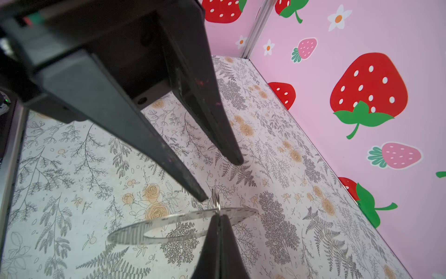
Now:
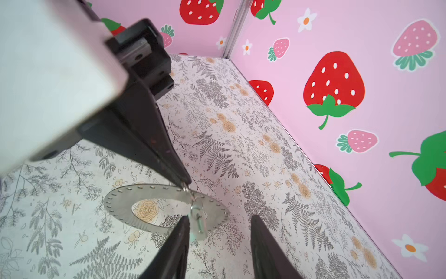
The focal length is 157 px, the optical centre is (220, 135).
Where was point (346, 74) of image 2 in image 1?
[385, 78]
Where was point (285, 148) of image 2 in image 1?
[306, 157]
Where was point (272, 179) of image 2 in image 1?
[292, 191]
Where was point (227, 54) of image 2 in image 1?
[246, 54]
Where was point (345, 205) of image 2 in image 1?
[375, 227]
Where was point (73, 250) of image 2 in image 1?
[80, 252]
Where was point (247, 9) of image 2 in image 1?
[271, 7]
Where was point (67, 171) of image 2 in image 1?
[81, 167]
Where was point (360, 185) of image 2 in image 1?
[395, 206]
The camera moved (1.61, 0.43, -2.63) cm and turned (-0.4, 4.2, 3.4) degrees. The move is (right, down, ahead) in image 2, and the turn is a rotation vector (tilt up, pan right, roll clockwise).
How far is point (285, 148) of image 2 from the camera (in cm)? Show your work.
Match in image 1: (306, 157)
Lens distortion: small
With the camera's turn undone = (306, 157) rotated by (0.4, -4.2, -3.4) degrees = (293, 150)
Disparity in x = 293 - 285 = 8 px, too small to triangulate
Depth ≈ 55.2 cm
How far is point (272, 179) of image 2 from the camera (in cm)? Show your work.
Match in image 1: (292, 191)
Lens distortion: small
With the camera's turn undone = (292, 191) rotated by (0.4, -4.2, -3.4) degrees = (281, 184)
Disparity in x = 281 - 272 = 9 px, too small to triangulate
Depth ≈ 45.0 cm
